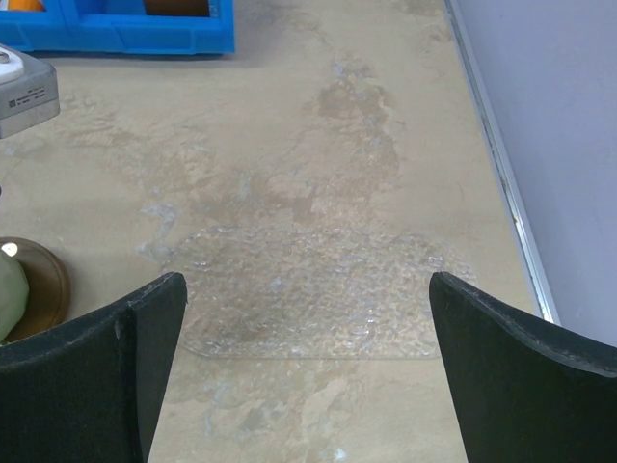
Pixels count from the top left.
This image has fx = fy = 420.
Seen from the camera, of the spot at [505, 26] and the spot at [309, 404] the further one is the spot at [505, 26].
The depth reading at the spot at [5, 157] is 39 cm.
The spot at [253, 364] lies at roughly 35 cm from the camera.
